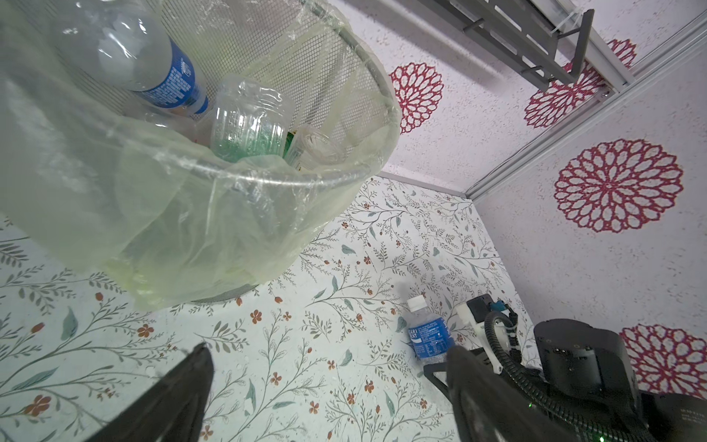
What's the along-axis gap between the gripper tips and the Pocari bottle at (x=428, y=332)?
The Pocari bottle at (x=428, y=332): 0.215 metres.

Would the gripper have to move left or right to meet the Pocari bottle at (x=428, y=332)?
I'd say right.

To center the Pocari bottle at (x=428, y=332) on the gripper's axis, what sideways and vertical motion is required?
Shift 0.148 metres to the right and 0.244 metres down.

